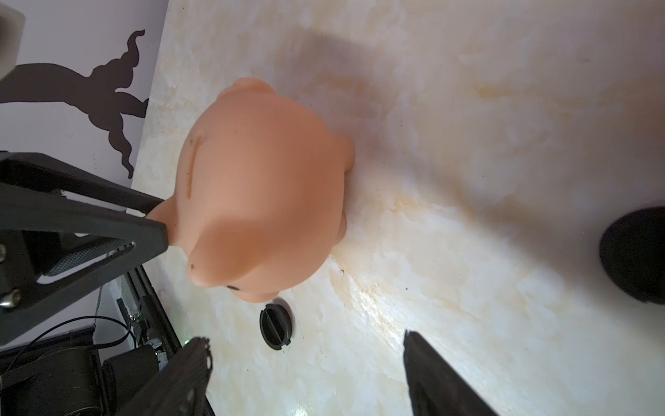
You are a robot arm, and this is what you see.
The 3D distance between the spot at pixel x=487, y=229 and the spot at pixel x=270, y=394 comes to 0.22 m.
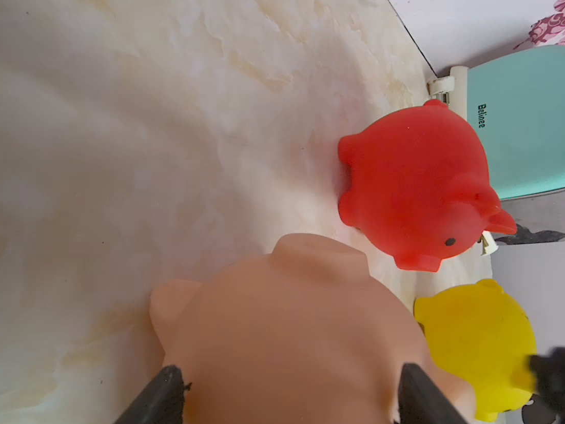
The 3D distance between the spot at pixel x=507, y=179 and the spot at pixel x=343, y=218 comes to 0.31 m.
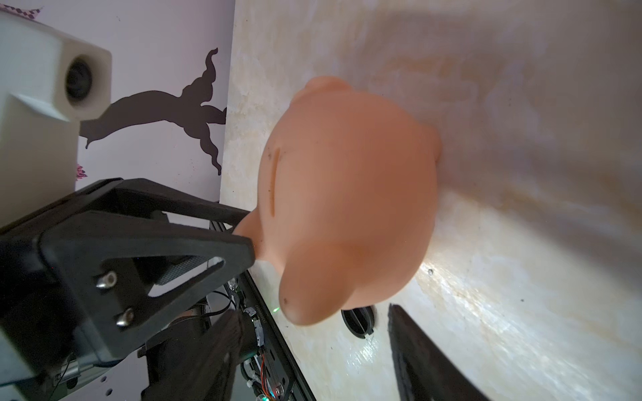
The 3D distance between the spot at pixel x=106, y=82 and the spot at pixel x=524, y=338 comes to 0.25 m.
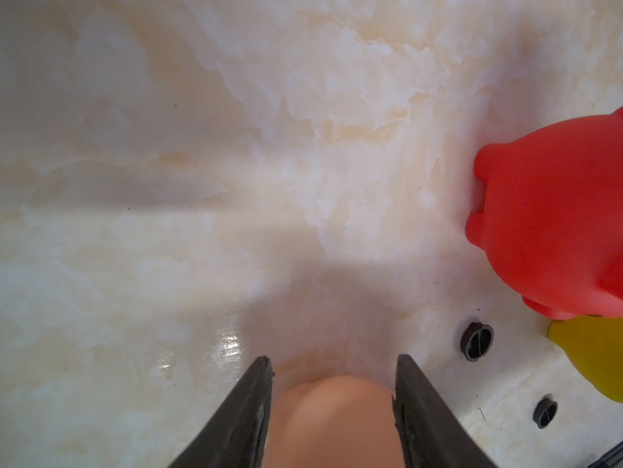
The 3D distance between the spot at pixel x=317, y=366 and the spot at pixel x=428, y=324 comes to 0.10 m.
